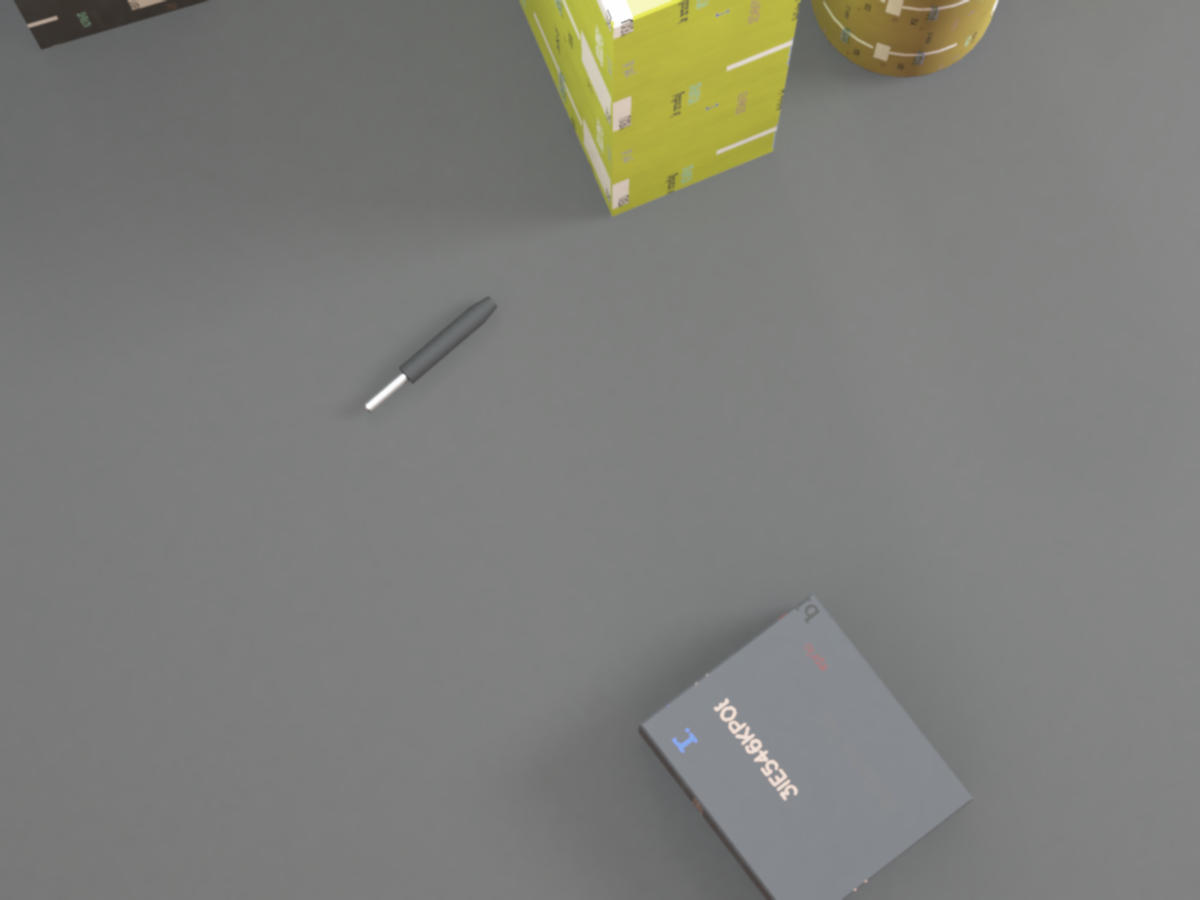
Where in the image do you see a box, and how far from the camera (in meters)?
(804,760), 1.142 meters

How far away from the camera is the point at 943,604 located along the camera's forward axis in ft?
3.871

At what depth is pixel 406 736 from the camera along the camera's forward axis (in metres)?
1.172

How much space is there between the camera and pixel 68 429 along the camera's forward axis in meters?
1.191

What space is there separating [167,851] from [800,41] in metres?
0.359

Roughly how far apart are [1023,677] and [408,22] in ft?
1.037

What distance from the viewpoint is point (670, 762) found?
1.142m

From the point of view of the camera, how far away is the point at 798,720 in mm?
1144

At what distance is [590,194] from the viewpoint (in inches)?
47.46

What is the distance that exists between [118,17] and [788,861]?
377 millimetres

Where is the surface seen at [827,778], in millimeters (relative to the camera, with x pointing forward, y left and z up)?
(1141, -76, -109)

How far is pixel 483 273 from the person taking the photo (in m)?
1.201

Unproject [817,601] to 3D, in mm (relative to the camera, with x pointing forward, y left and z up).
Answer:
(1151, -73, -51)

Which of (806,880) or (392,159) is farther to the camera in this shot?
(392,159)

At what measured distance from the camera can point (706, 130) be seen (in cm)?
114.1

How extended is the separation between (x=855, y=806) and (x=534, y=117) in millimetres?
269
